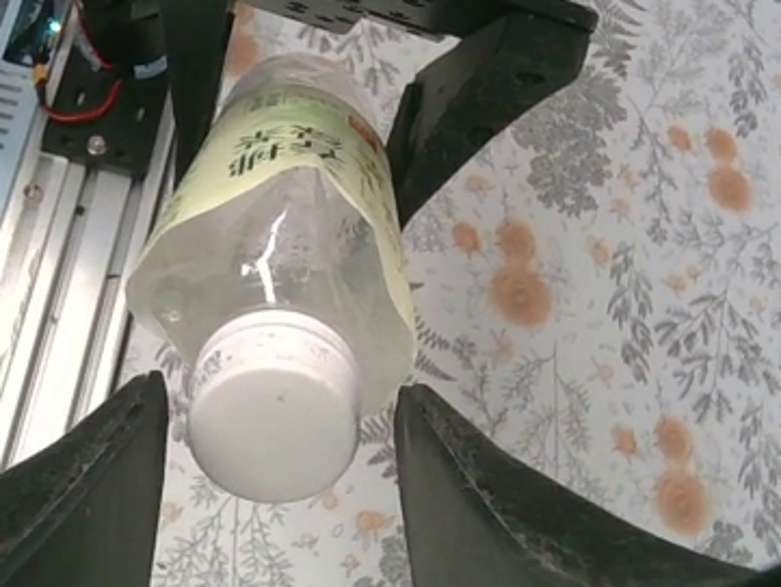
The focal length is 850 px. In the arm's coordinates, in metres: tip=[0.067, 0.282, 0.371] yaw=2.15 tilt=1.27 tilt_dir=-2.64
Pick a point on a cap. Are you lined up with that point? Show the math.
Cap: pixel (275, 408)
Spot straight below the gripper: (279, 400)
Gap right in the picture: about -0.004 m
Gap up in the picture: about -0.004 m
Picture right, in the arm's axes = (cos(yaw), sin(yaw)) = (cos(2.15), sin(2.15)) = (-0.547, 0.837)
Picture up, in the arm's axes = (-sin(yaw), cos(yaw)) = (-0.837, -0.547)
Move = gap right * picture right + gap up * picture up = -0.004 * (-0.547, 0.837) + (-0.004) * (-0.837, -0.547) = (0.006, -0.001) m
Goal = tip + move = (0.067, 0.282) + (0.006, -0.001) = (0.073, 0.281) m
Distance to move = sqrt(0.006^2 + (-0.001)^2) = 0.006 m
Lined up (within 0.02 m)? 0.006 < 0.02, so yes
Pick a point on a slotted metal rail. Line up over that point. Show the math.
Slotted metal rail: pixel (5, 252)
Spot straight below the gripper: (279, 400)
Gap right in the picture: about -0.091 m
Gap up in the picture: about 0.181 m
Picture right, in the arm's axes = (cos(yaw), sin(yaw)) = (cos(2.15), sin(2.15)) = (-0.547, 0.837)
Picture up, in the arm's axes = (-sin(yaw), cos(yaw)) = (-0.837, -0.547)
Move = gap right * picture right + gap up * picture up = -0.091 * (-0.547, 0.837) + 0.181 * (-0.837, -0.547) = (-0.102, -0.175) m
Goal = tip + move = (0.067, 0.282) + (-0.102, -0.175) = (-0.035, 0.107) m
Distance to move = sqrt((-0.102)^2 + (-0.175)^2) = 0.203 m
Lined up before the move (within 0.02 m)? 0.203 >= 0.02, so no
